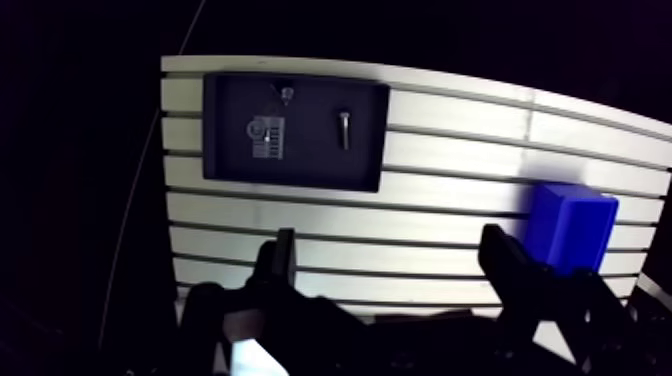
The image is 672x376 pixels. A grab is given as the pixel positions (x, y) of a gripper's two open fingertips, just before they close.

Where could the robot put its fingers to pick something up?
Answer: [[573, 208], [579, 173]]

